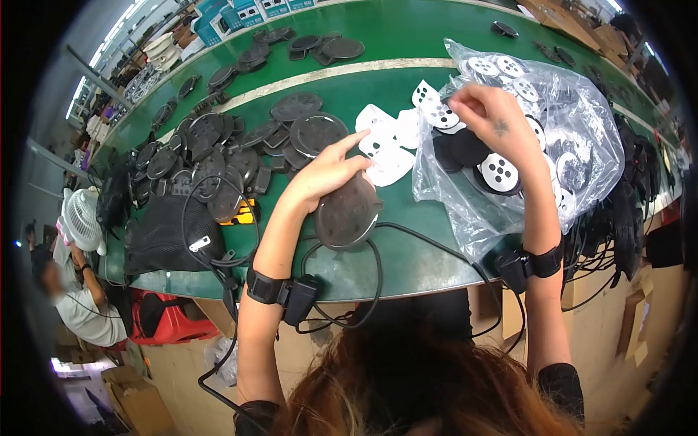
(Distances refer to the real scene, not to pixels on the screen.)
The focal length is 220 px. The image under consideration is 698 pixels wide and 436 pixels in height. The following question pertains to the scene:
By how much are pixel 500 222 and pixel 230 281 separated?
40.5 cm

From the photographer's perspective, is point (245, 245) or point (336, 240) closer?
point (336, 240)

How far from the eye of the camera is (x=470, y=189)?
29.7 centimetres

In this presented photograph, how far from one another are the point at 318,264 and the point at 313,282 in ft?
0.13

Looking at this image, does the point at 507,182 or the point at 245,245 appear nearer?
the point at 507,182

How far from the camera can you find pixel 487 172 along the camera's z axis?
0.926 feet

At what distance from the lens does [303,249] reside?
30.4 centimetres

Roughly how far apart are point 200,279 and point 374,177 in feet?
1.14

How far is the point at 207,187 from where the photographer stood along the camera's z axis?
1.001 feet

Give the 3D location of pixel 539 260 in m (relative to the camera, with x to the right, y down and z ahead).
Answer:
(0.221, 0.049, 0.205)

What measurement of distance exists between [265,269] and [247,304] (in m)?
0.06

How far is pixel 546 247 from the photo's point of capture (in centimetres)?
19.2

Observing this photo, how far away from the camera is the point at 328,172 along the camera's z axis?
244mm

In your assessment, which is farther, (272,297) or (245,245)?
(245,245)

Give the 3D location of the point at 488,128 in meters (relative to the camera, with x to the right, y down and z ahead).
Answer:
(0.132, -0.094, 0.187)

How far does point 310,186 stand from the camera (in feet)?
0.79

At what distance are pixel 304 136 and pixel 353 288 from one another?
0.23m

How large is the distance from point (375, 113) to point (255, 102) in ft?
0.86

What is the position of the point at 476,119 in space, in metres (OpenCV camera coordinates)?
(0.125, -0.107, 0.197)

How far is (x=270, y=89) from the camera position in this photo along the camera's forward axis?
38.4 cm

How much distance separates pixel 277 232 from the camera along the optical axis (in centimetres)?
24.0
